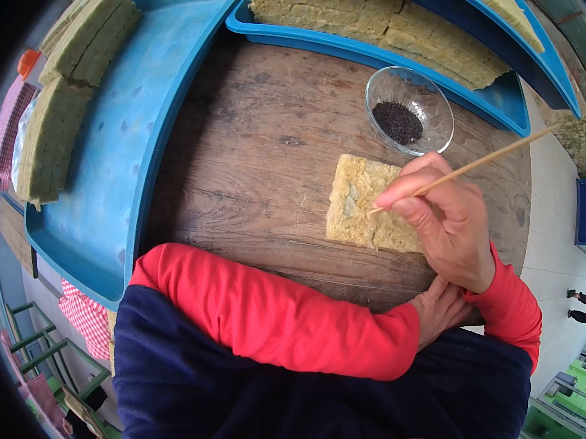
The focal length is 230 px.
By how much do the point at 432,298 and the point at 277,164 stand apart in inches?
7.60

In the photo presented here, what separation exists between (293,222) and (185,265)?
0.100m

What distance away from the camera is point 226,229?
0.199 m

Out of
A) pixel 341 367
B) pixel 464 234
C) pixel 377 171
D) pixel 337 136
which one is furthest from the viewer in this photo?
pixel 337 136

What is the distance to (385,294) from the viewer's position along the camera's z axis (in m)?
0.202

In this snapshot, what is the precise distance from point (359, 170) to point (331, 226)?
0.053m

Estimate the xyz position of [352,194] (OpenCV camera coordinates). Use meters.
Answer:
(0.049, -0.021, 0.181)

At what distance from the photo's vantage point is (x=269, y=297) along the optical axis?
0.147 metres

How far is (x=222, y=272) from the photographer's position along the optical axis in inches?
5.86

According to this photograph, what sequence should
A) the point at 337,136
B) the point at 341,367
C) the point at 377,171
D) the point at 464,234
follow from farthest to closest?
the point at 337,136 → the point at 377,171 → the point at 341,367 → the point at 464,234

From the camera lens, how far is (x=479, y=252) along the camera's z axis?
113mm

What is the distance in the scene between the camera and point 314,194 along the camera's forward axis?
0.661 ft

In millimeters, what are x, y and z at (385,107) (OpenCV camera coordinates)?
(91, -115, 193)

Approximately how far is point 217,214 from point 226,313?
3.81 inches

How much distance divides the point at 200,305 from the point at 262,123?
0.545 feet

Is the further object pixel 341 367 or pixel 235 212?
pixel 235 212

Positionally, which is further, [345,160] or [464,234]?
[345,160]

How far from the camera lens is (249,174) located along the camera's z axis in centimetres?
20.1

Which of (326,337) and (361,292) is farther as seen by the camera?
(361,292)

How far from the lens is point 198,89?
0.197 metres

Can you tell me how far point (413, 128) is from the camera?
0.191 meters

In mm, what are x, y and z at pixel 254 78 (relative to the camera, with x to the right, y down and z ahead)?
(-44, -147, 200)

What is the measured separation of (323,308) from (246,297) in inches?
2.27
